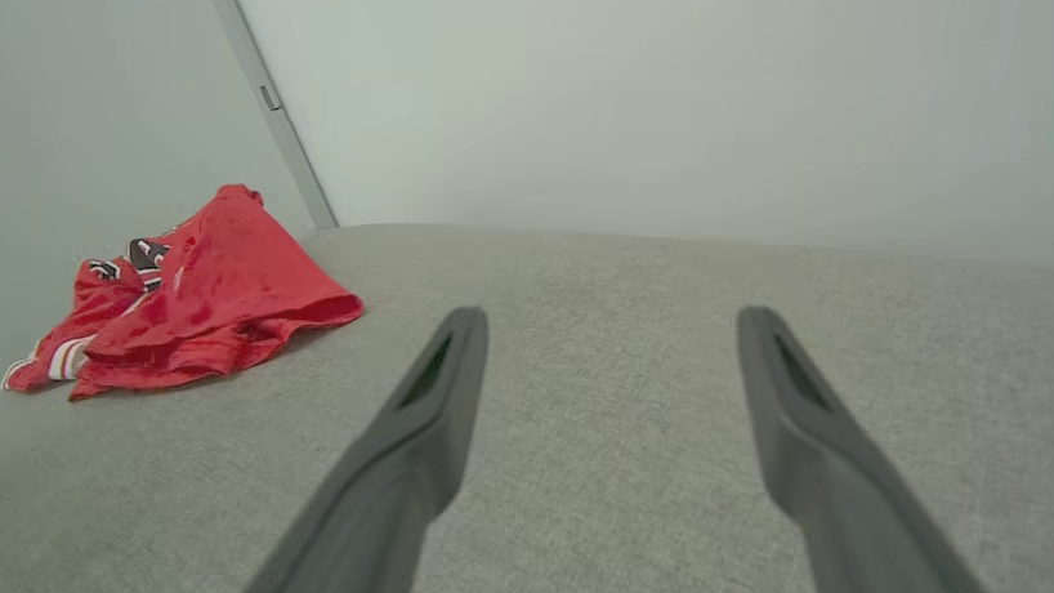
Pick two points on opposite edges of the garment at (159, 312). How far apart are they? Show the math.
Real size ~ 23.0 cm
Edge pixels: (4, 384), (302, 247)
Apparent size = sqrt((302 - 4)**2 + (384 - 247)**2) = 328 px
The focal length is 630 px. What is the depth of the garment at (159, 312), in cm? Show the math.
Depth = focal length * real size / apparent size = 630 * 23.0 / 328 = 44.2 cm
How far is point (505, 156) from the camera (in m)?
0.710
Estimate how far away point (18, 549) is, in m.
0.265
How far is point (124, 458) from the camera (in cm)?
30.7
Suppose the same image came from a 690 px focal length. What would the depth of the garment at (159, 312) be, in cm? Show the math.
Depth = focal length * real size / apparent size = 690 * 23.0 / 328 = 48.4 cm
